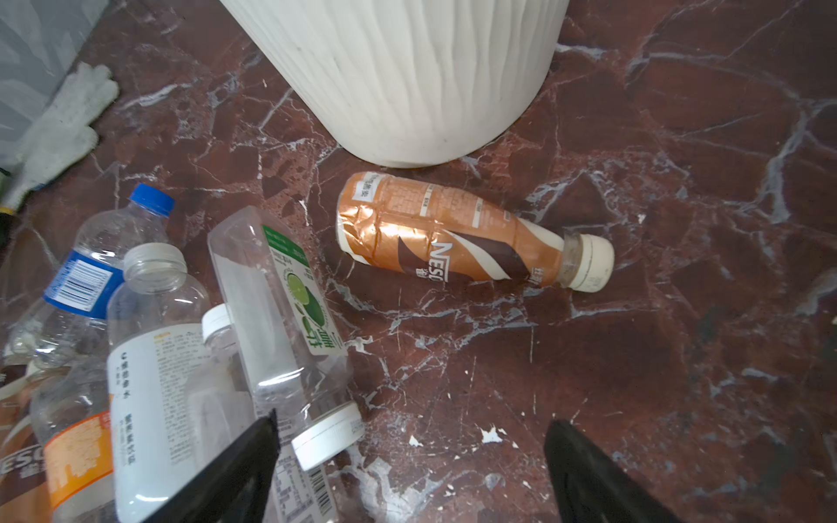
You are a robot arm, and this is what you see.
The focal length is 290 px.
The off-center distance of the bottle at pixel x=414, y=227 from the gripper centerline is 0.6 centimetres to the right.
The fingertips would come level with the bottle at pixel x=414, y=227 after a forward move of 10.0 centimetres.
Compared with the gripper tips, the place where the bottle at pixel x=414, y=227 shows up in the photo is higher.
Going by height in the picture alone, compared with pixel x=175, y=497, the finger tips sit higher.
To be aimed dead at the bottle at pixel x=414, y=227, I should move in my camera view up.
